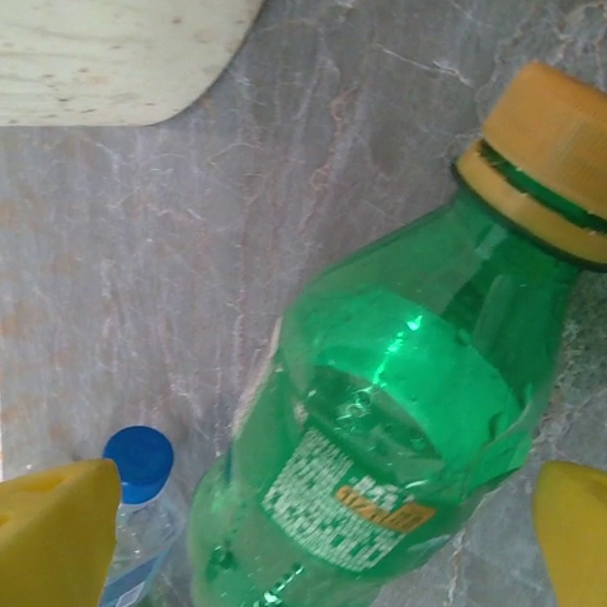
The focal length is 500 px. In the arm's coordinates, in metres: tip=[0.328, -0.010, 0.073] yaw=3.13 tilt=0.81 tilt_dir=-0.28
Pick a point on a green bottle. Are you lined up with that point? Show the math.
Green bottle: pixel (410, 404)
Spot straight below the gripper: (328, 484)
Offset right in the picture ≈ 0.015 m
Offset up in the picture ≈ 0.020 m
Picture right, in the arm's axes = (cos(yaw), sin(yaw)) = (cos(3.13), sin(3.13)) = (-1.000, 0.012)
Picture up, in the arm's axes = (-sin(yaw), cos(yaw)) = (-0.012, -1.000)
Move = offset right × picture right + offset up × picture up = 0.015 × (-1.000, 0.012) + 0.020 × (-0.012, -1.000) = (-0.015, -0.020) m
Goal = tip + move = (0.328, -0.010) + (-0.015, -0.020) = (0.313, -0.030) m
Length of the move = √((-0.015)² + (-0.020)²) = 0.025 m
Lined up (within 0.02 m)? 0.025 ≥ 0.02, so no
